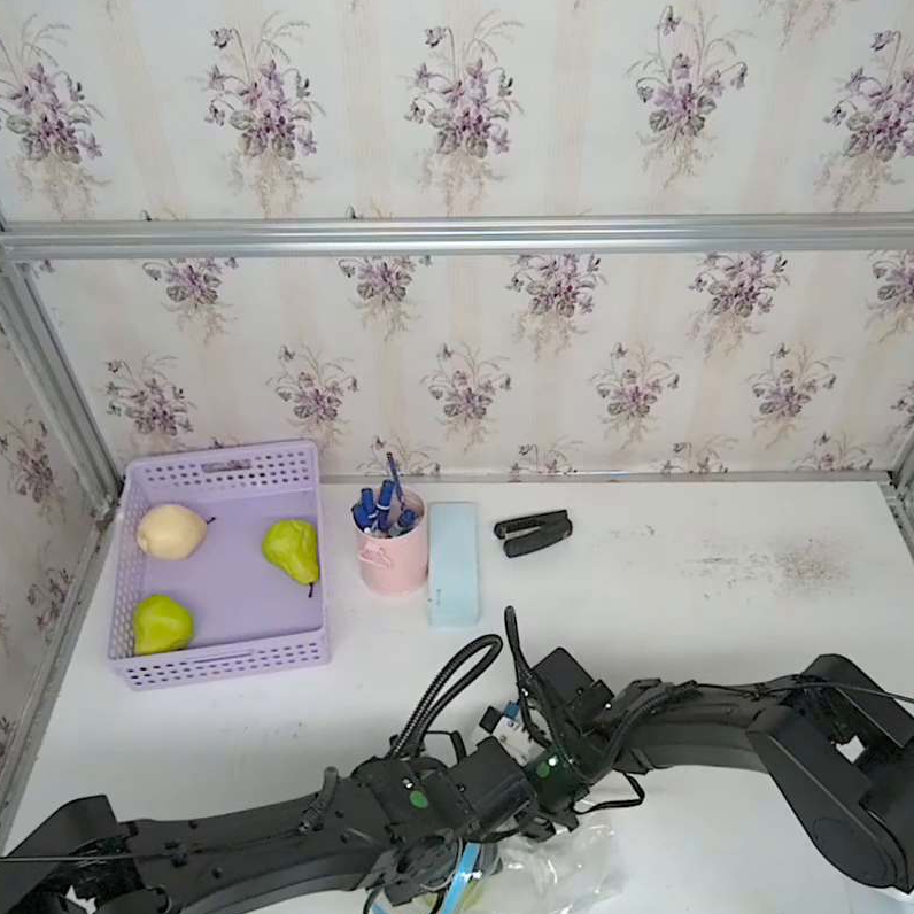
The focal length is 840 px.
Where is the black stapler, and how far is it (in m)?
(534, 531), 1.134 m
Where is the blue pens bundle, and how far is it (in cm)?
(387, 511), 107.4 cm
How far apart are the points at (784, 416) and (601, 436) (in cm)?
26.5
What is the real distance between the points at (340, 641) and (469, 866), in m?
0.420
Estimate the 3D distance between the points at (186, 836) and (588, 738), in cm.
37.3
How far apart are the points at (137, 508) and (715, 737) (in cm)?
83.8
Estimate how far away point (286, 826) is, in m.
0.525
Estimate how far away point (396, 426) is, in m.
1.202
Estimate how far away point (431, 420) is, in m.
1.197
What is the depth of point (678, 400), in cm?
118.0
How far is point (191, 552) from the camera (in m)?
1.111
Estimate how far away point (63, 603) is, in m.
1.141
